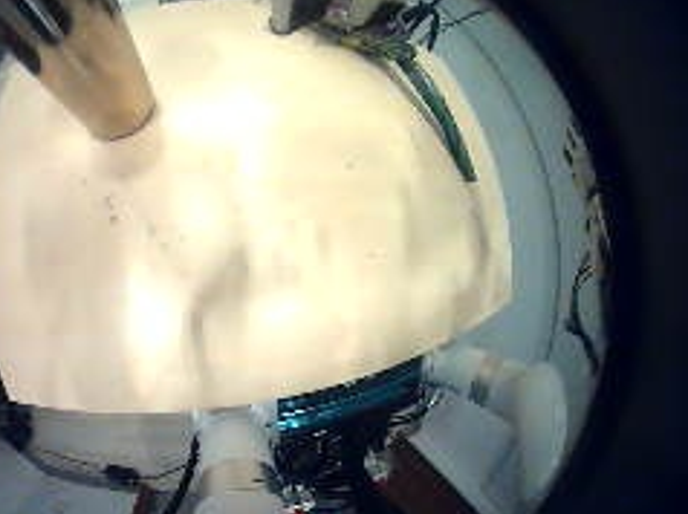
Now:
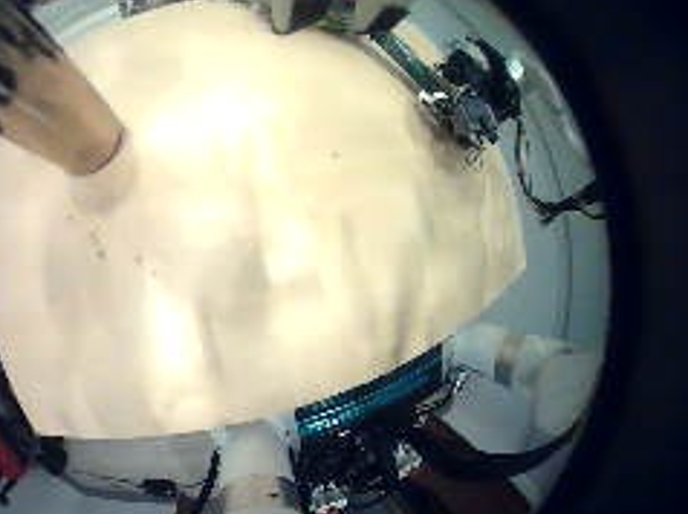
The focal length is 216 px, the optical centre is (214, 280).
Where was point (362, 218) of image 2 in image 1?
[364, 227]
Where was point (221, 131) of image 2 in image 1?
[246, 125]
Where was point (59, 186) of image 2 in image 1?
[79, 148]
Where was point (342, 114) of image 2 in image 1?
[359, 130]
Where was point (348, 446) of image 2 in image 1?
[322, 446]
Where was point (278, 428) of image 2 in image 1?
[261, 417]
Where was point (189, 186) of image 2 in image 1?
[208, 170]
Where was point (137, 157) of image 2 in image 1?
[164, 132]
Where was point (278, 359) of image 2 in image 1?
[268, 348]
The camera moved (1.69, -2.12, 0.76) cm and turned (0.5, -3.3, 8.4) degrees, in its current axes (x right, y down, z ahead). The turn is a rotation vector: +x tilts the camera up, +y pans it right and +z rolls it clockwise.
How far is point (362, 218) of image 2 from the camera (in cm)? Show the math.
Match in image 1: (364, 227)
Lens distortion: too large to triangulate
Depth by eye ≈ 23.7 cm
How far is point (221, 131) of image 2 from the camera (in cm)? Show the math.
Match in image 1: (246, 125)
Lens distortion: too large to triangulate
Depth by eye ≈ 24.1 cm
